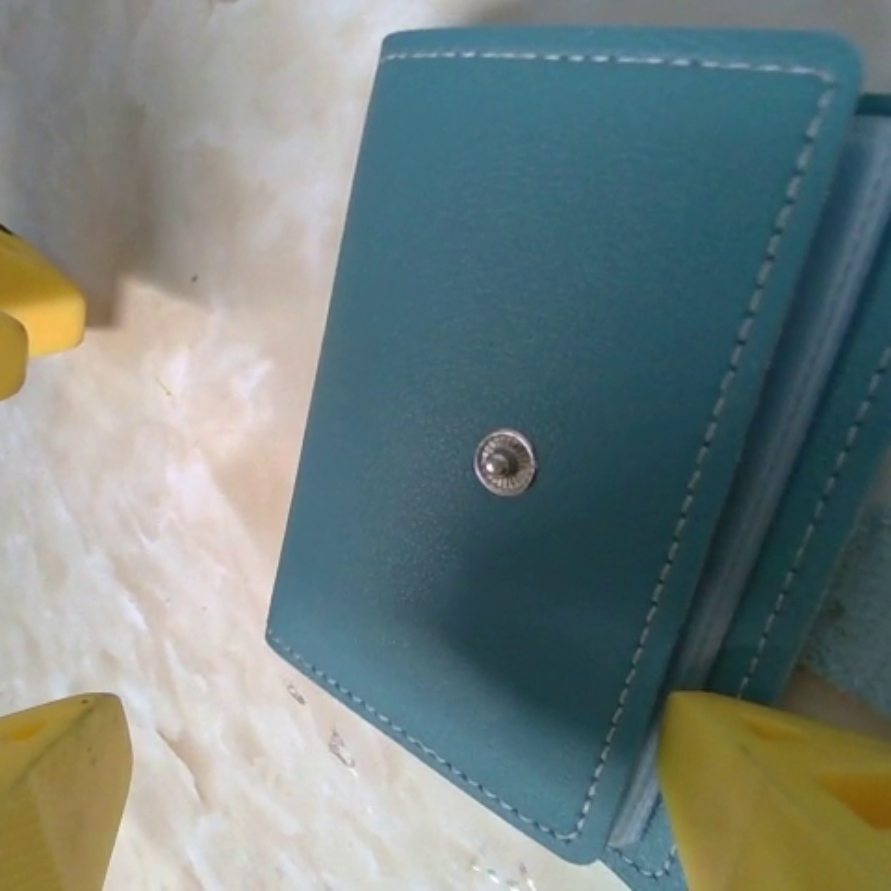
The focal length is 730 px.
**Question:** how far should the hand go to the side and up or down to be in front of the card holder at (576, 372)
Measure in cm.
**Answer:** right 2.2 cm / up 4.3 cm

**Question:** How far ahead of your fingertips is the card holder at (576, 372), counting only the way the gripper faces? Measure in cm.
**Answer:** about 1.5 cm

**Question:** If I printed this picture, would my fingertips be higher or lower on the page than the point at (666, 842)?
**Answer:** higher

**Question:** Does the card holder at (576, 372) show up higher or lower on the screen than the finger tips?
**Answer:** higher

